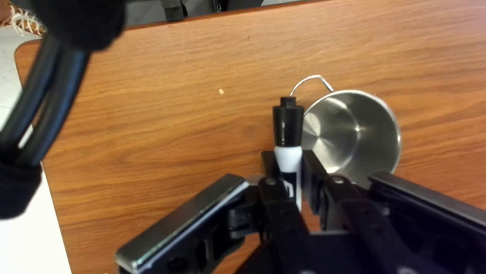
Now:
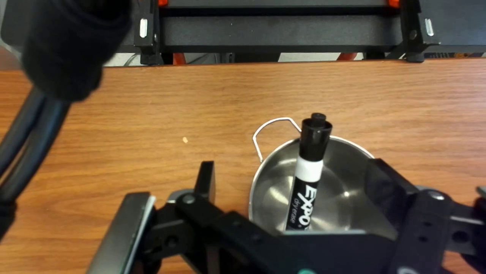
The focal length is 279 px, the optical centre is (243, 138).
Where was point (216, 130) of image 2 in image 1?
[247, 79]
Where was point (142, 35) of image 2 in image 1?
out of view
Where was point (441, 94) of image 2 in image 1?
[441, 21]
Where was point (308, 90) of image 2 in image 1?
[325, 30]
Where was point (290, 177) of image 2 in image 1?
[313, 115]
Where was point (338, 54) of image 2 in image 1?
out of view
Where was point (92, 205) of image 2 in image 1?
[157, 153]
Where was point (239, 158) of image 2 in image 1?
[268, 102]
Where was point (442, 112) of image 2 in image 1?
[439, 39]
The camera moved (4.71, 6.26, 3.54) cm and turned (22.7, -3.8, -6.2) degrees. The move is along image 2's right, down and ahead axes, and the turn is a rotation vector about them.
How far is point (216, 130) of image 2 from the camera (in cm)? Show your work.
Match in image 1: (247, 79)
Lens distortion: small
Without the rotation = (247, 79) rotated by (-22.7, 3.8, 6.2) degrees = (266, 193)
Disparity in y = 193 − 130 = 63 px
Pixels from centre = 193 − 138 = 55 px
Depth = (focal length × move down − pixels from centre × move ahead) ÷ disparity = (279 × 6.26 − 55 × 3.54) ÷ 63 = (1746.54 − 194.7) ÷ 63 = 1551.84 ÷ 63 = 24.6 cm
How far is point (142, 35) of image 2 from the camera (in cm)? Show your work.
Match in image 1: out of view, so can't triangulate
Depth ≈ 24.0 cm
